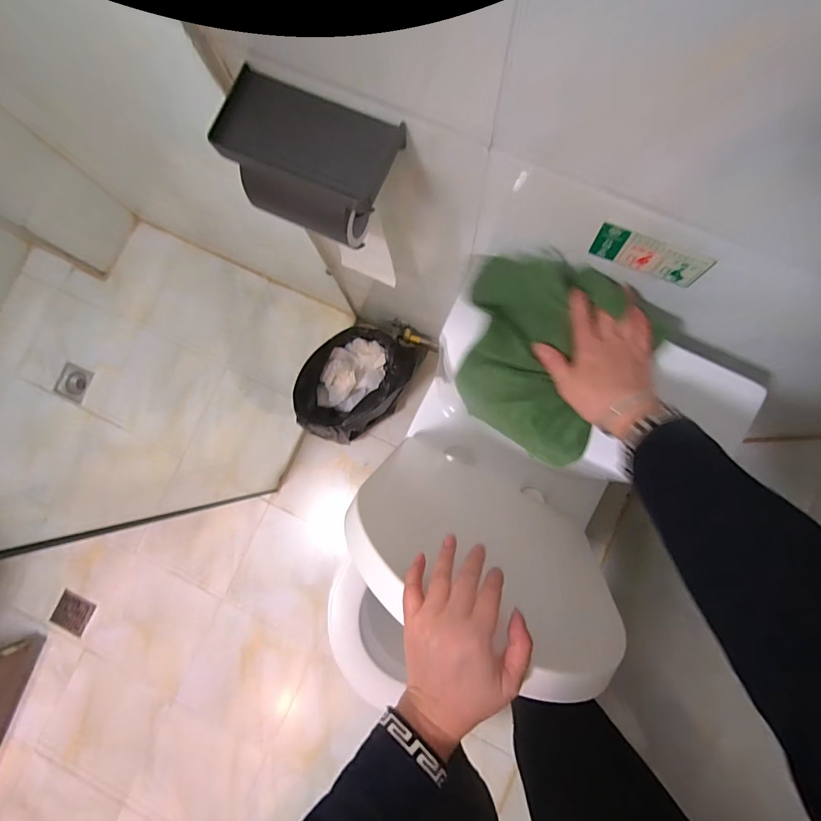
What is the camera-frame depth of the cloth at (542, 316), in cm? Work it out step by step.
Edges: (591, 266), (538, 459)
Physical size across the line of sight ≈ 21.3 cm
Apparent size = √((591 − 538)² + (459 − 266)²) = 200 px
Focal length ≈ 440 px
Distance from the camera = focal length × physical size / apparent size = 440 × 21.3 / 200 = 46.9 cm
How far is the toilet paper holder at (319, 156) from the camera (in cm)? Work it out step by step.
Edges: (216, 117), (382, 187)
Physical size across the line of sight ≈ 17.3 cm
Apparent size = √((382 − 216)² + (187 − 117)²) = 180 px
Distance from the camera = focal length × physical size / apparent size = 440 × 17.3 / 180 = 42.3 cm
